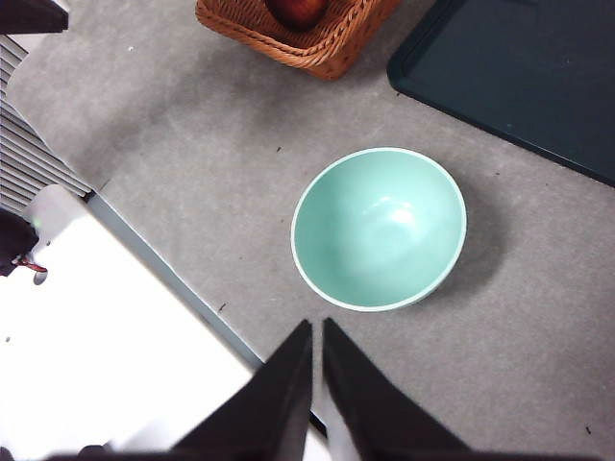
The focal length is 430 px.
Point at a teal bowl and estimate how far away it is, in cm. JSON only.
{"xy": [379, 228], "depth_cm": 35.0}
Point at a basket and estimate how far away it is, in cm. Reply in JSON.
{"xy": [325, 50], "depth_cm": 36.2}
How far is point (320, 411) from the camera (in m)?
0.314
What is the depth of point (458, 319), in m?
0.306
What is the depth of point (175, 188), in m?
0.445
